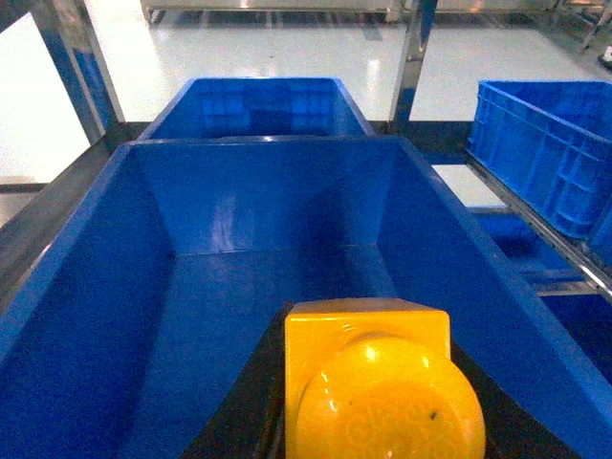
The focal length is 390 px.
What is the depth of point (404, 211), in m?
0.48
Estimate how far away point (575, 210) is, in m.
0.62
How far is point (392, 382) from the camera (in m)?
0.06
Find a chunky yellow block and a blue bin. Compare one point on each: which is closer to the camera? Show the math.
Chunky yellow block: at (377, 391), depth ≈ 6.2 cm
Blue bin: at (211, 107), depth ≈ 87.3 cm
Depths: 6.2 < 87.3
Closer: chunky yellow block
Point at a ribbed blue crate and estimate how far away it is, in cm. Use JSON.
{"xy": [540, 133], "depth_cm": 68.5}
